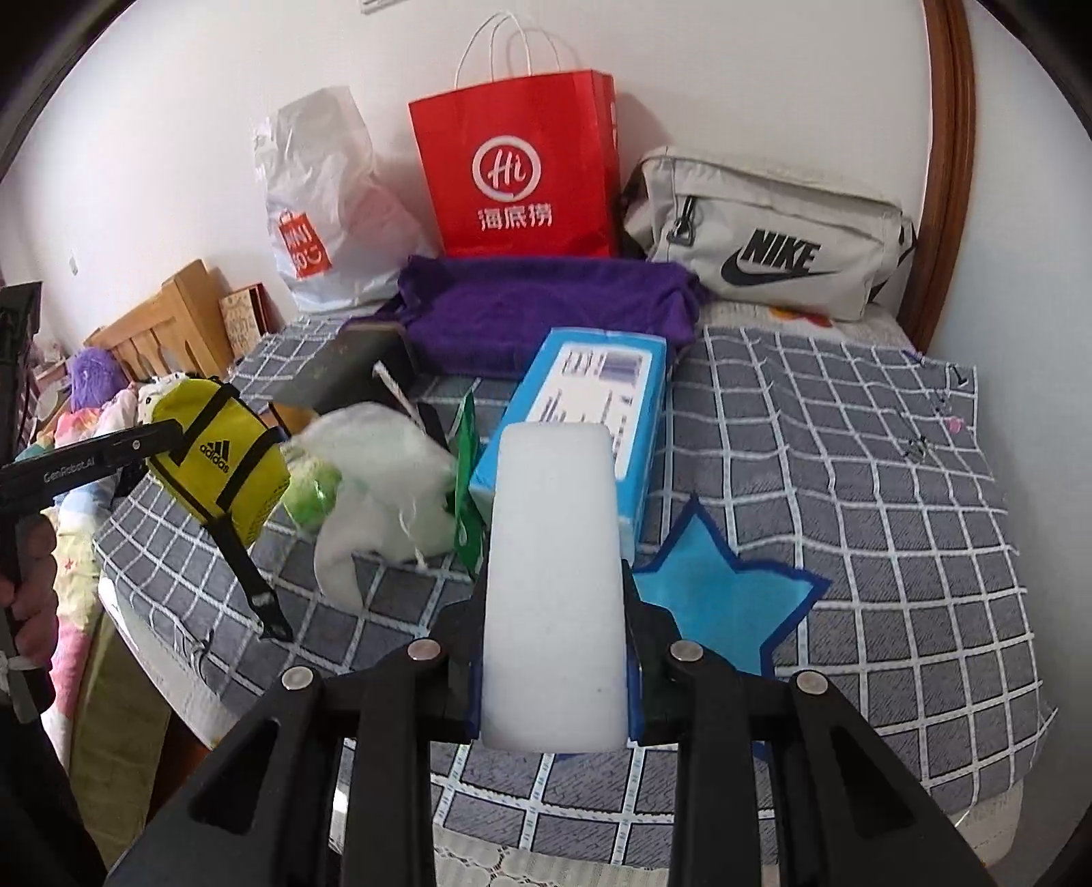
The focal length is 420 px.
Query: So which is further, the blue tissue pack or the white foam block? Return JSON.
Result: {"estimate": "blue tissue pack"}
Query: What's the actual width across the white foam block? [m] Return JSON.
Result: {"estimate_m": 0.030}
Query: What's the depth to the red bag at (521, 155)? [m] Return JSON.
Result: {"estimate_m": 0.389}
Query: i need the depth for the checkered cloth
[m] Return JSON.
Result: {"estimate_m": 0.266}
